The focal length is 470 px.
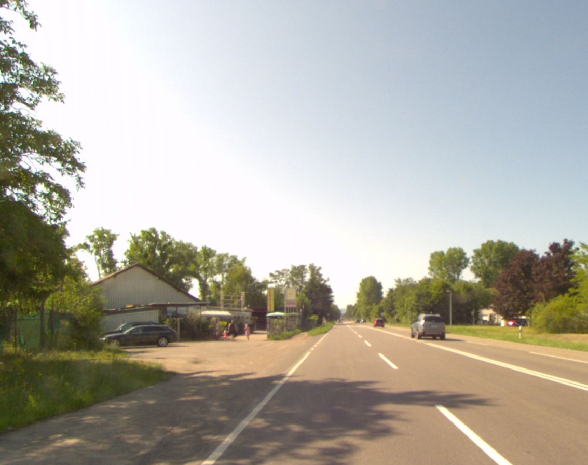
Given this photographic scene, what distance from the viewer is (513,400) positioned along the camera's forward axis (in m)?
8.12

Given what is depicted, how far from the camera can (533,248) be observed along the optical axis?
58.8m

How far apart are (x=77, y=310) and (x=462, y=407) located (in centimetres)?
2264

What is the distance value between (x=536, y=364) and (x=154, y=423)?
11973mm

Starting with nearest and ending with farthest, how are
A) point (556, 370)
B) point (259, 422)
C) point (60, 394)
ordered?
point (259, 422) < point (60, 394) < point (556, 370)

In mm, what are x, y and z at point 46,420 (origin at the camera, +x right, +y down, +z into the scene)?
(-4193, 3240, 8086)

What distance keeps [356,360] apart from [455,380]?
6.37m

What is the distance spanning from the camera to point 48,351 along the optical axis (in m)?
21.2

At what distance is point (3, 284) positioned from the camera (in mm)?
15122

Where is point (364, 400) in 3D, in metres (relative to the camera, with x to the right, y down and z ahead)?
(1.43, 3.32, 8.83)

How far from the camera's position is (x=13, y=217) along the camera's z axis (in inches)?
523

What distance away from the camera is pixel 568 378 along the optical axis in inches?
423

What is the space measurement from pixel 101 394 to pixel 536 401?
8815mm

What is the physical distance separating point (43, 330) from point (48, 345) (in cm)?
71

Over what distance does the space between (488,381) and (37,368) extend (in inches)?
538

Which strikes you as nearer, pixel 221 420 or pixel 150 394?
pixel 221 420

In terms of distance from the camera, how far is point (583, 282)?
42593 mm

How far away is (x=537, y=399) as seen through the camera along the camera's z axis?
8056 mm

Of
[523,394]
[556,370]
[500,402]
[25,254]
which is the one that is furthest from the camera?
[25,254]

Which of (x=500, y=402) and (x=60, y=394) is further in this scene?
(x=60, y=394)

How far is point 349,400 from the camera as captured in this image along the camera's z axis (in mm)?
8958

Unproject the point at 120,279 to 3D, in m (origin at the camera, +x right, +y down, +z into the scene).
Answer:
(-18.81, 5.52, 54.25)

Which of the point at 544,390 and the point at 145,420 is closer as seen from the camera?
the point at 145,420
